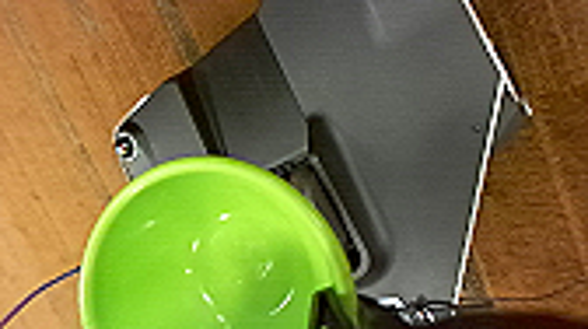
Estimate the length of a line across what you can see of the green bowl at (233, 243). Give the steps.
Real size ≈ 10.8 cm
Endpoints: (89, 243), (337, 243)
Apparent size = 337 − 89 = 248 px
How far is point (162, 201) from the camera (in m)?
0.142
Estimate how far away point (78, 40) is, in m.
0.967
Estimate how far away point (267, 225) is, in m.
0.150
